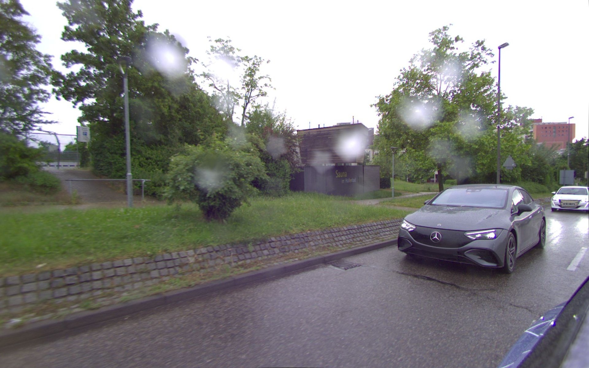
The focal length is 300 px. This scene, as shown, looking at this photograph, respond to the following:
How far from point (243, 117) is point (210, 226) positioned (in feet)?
72.4

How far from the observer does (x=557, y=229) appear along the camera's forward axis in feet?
33.0

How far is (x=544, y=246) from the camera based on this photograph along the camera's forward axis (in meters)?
7.29

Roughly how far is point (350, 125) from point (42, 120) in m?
23.3

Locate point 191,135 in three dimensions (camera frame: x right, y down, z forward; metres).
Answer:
(-6.15, -2.70, 18.87)

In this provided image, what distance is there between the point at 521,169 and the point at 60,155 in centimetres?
5464

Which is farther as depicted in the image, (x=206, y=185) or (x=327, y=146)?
(x=327, y=146)

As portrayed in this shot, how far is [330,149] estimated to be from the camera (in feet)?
102

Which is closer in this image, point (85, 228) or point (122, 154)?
point (85, 228)

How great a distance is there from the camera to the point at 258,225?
20.6 ft

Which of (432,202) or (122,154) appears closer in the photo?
(432,202)

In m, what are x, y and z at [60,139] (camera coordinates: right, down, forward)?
(-32.23, -5.47, 42.60)

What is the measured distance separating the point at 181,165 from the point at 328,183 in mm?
25219

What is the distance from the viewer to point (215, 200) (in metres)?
6.01

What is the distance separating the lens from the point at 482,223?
16.9 feet

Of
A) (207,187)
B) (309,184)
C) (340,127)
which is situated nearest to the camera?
(207,187)

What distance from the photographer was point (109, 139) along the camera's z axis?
594 inches

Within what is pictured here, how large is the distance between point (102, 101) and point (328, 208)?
11.5 m

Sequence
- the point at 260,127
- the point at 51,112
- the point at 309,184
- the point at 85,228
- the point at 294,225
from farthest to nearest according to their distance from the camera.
the point at 309,184 → the point at 260,127 → the point at 51,112 → the point at 294,225 → the point at 85,228

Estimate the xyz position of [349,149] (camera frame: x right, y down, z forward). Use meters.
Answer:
(5.78, -2.92, 29.68)

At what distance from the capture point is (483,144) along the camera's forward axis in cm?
2224

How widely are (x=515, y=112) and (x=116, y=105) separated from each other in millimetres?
28241

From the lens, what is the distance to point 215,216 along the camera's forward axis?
6405 mm
